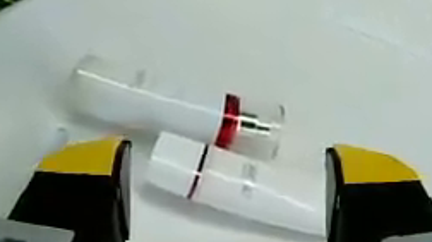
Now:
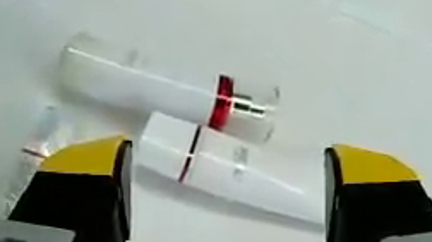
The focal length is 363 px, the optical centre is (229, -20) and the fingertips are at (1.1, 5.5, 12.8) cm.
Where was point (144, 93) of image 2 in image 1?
[152, 113]
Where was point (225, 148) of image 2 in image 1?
[233, 166]
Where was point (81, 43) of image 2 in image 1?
[90, 65]
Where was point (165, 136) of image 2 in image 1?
[174, 155]
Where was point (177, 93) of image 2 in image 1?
[185, 113]
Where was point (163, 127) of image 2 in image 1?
[172, 147]
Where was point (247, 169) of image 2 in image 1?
[255, 185]
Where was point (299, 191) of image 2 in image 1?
[307, 207]
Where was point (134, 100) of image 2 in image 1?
[143, 120]
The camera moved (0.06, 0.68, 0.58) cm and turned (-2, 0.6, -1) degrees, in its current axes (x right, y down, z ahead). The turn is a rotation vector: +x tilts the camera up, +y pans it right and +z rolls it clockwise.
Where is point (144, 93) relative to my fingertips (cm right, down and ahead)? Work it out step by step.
Same point in image 1: (152, 113)
Lens distortion: too large to triangulate
Depth ≈ 24.4 cm
Right of the camera ≈ -6.1 cm
Down from the camera ≈ 8.0 cm
From the fingertips = (right, down, depth) - fingertips = (-6.1, 8.0, 24.4) - (1.1, 5.5, 12.8) = (-7.2, 2.5, 11.6) cm
Between the fingers? no
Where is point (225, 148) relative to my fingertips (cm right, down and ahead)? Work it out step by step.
Same point in image 1: (233, 166)
Lens distortion: too large to triangulate
Depth ≈ 21.8 cm
Right of the camera ≈ -0.3 cm
Down from the camera ≈ 10.9 cm
From the fingertips = (right, down, depth) - fingertips = (-0.3, 10.9, 21.8) - (1.1, 5.5, 12.8) = (-1.4, 5.4, 9.0) cm
Between the fingers? no
